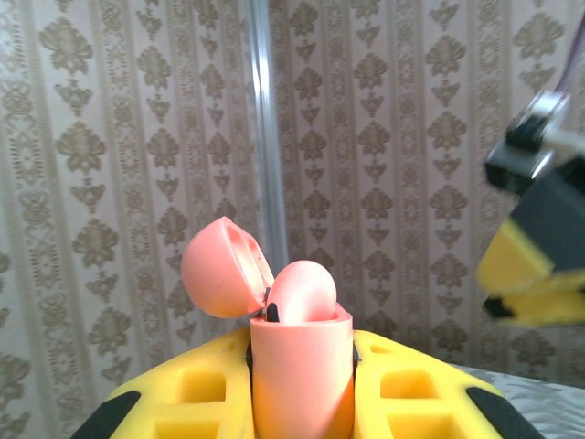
The case at (x=302, y=375) lies at roughly 7 centimetres from the camera.
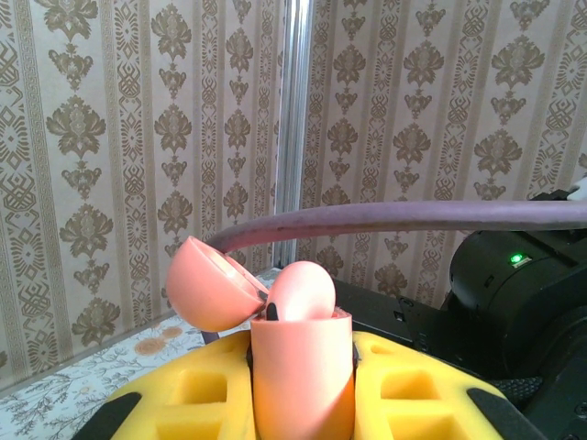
The case at (x=304, y=361) lies at roughly 6 centimetres from the camera.
